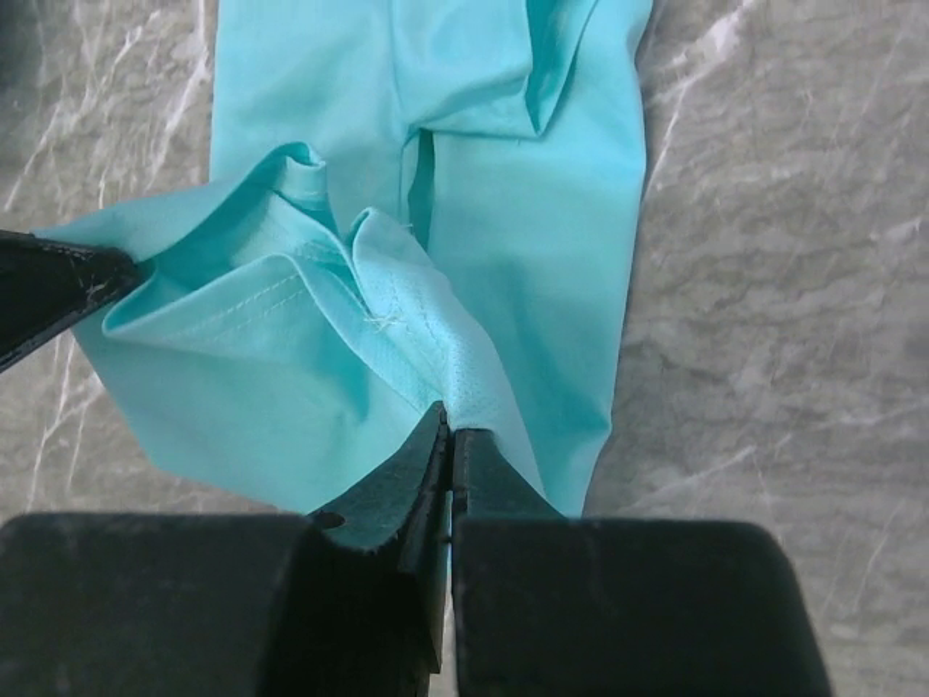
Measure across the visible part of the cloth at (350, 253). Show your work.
Real span ≈ 19.2 cm
Opposite edges: (128, 251), (630, 257)
Span in the image = √((630 − 128)² + (257 − 251)²) = 502 px
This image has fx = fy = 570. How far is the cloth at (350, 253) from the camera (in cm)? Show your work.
Distance = focal length × real span / span in the image = 570 × 19.2 / 502 = 21.8 cm
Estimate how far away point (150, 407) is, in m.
0.23
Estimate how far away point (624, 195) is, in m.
0.24
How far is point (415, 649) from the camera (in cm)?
7.2
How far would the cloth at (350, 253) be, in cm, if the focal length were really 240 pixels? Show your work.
Distance = focal length × real span / span in the image = 240 × 19.2 / 502 = 9.2 cm
